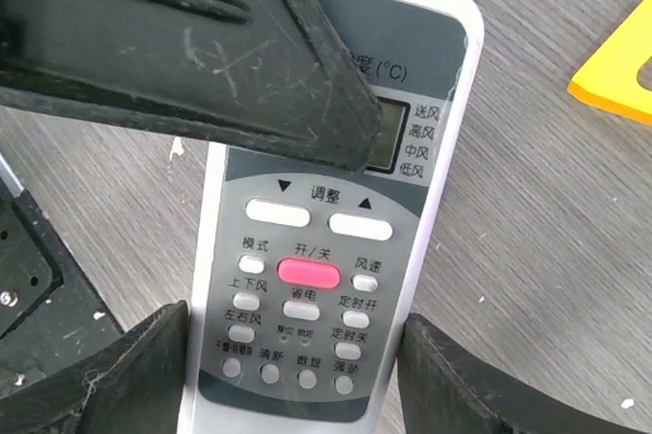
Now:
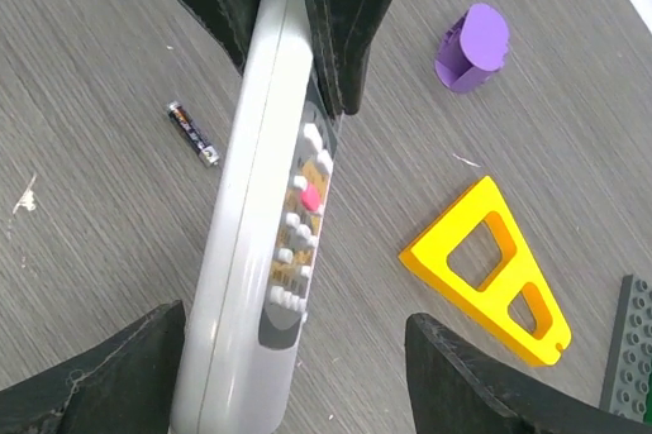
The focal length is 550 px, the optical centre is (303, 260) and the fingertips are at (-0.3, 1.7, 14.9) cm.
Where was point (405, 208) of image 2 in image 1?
[578, 19]
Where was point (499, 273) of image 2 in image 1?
out of view
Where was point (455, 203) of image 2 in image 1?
out of view
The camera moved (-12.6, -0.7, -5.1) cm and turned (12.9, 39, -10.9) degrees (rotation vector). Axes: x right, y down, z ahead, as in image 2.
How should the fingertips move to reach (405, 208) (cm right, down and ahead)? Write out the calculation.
Match in image 1: (578, 19)
Lens distortion: small
Without the rotation = (578, 19) rotated by (-12.9, -39, 10.9) degrees = (202, 188)
Disparity in x = 202 − 405 = -203 px
Pixels from centre = 202 − 303 = -101 px
Depth = (focal length × move right − pixels from centre × move ahead) ÷ disparity = (550 × (-12.6) − (-101) × (-5.1)) ÷ (-203) = (-6930 − 515.1) ÷ (-203) = -7445.1 ÷ (-203) = 36.7 cm
Right of the camera = (x − centre x) × depth ÷ focal length = (405 − 303) × 36.7 ÷ 550 = 6.8 cm
Down from the camera = (y − centre y) × depth ÷ focal length = (208 − 260) × 36.7 ÷ 550 = -3.5 cm
From the fingertips = (right, down, depth) − fingertips = (6.8, -3.5, 36.7) − (-0.3, 1.7, 14.9) = (7.1, -5.2, 21.8) cm
Would the fingertips close on that exact spot? no
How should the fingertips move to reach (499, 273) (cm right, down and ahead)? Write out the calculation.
Match in image 1: out of view, so can't triangulate
Depth by eye ≈ 36.6 cm
Right of the camera = (x − centre x) × depth ÷ focal length = (499 − 303) × 36.6 ÷ 550 = 13.0 cm
Down from the camera = (y − centre y) × depth ÷ focal length = (273 − 260) × 36.6 ÷ 550 = 0.9 cm
From the fingertips = (right, down, depth) − fingertips = (13.0, 0.9, 36.6) − (-0.3, 1.7, 14.9) = (13.3, -0.8, 21.7) cm
Would the fingertips close on that exact spot? no
